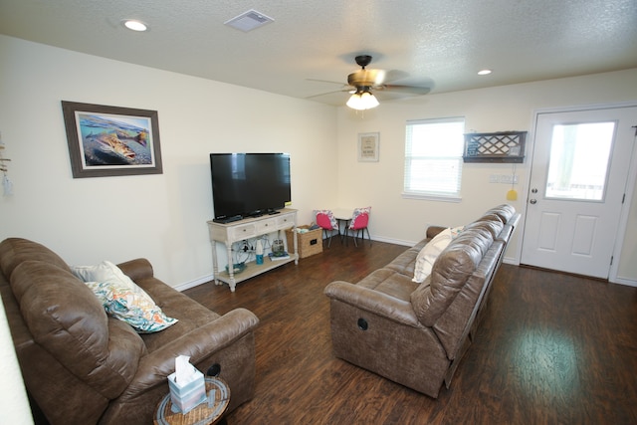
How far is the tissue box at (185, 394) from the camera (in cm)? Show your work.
Edges: (174, 374), (174, 412)
Actual size ≈ 16.4 cm
Apparent size = 412 − 374 = 38 px
Focal length ≈ 300 px
Depth = focal length × actual size / apparent size = 300 × 16.4 / 38 = 129.5 cm
